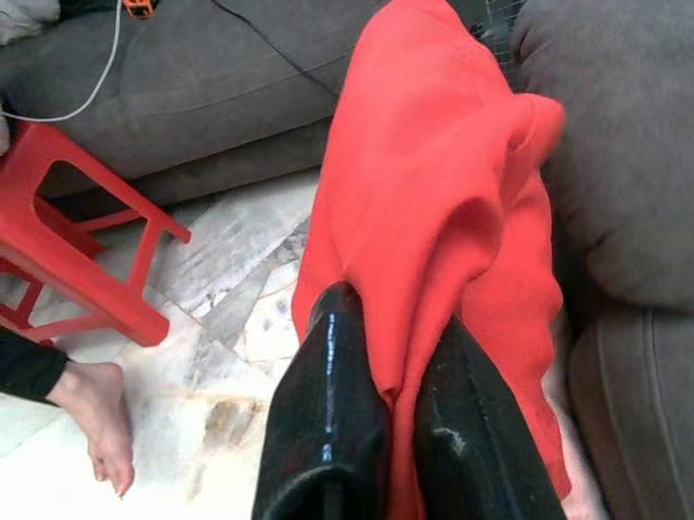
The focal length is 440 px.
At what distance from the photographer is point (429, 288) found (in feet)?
0.223

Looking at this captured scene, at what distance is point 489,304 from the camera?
118mm

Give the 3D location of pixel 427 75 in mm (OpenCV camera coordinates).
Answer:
(31, -69, 162)

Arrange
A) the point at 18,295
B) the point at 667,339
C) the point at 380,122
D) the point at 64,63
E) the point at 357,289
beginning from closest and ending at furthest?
1. the point at 357,289
2. the point at 380,122
3. the point at 667,339
4. the point at 64,63
5. the point at 18,295

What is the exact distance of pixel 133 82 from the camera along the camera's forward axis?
83.9 centimetres

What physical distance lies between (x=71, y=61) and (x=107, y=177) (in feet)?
0.825

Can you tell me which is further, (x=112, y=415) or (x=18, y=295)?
(x=18, y=295)

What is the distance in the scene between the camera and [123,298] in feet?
2.932

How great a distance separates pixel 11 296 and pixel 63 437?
38.6cm

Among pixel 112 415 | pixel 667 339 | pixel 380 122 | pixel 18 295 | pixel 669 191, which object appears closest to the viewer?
pixel 380 122

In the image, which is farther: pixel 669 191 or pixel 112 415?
pixel 112 415

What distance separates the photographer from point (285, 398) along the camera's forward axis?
6.0 centimetres

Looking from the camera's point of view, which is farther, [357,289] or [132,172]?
[132,172]

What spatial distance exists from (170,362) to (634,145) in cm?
91.7

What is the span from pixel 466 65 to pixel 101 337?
3.586 feet

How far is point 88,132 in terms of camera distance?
87.8cm

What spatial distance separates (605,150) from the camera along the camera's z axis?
10.27 inches

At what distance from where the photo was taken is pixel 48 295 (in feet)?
3.806

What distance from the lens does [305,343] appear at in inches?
2.64

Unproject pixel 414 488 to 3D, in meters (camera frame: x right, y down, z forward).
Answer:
(0.010, 0.032, 0.061)

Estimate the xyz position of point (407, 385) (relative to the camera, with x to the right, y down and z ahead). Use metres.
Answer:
(0.009, 0.018, 0.062)

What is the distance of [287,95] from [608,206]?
26.15 inches

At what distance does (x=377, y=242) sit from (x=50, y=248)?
35.36 inches
